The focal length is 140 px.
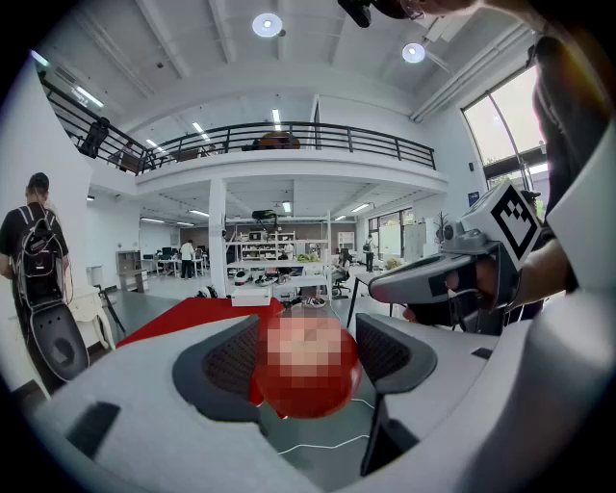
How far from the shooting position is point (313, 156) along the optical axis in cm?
242.9

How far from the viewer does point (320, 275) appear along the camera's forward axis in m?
3.239

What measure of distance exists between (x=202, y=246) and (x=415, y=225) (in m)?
9.055

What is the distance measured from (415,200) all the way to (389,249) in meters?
2.285

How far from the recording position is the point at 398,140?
291.4cm

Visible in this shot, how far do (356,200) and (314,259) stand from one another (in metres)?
2.992

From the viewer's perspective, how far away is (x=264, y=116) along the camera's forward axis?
3.924 m

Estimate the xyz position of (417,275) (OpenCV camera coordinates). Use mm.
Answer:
(105, 30, 119)

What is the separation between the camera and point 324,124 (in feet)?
8.742

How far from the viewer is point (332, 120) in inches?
113.43

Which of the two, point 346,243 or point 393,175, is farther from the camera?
point 346,243

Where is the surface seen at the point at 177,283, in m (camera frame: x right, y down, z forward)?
(-4.598, 1.358, 4.016)

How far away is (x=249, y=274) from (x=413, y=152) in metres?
5.117

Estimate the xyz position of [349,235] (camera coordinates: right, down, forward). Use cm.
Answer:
(186.7, -43.6, 634.6)

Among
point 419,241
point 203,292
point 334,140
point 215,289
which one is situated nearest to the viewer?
point 203,292

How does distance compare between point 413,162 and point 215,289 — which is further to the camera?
point 413,162

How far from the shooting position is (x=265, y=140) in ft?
8.661

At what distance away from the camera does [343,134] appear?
2770mm

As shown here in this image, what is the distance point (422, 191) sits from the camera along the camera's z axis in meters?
3.696

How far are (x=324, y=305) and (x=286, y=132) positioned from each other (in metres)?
3.625

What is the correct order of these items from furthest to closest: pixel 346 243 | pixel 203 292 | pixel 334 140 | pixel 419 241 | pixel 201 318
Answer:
pixel 346 243 → pixel 419 241 → pixel 334 140 → pixel 203 292 → pixel 201 318

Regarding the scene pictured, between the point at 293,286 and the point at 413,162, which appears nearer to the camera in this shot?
the point at 293,286

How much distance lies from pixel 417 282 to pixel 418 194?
5355mm
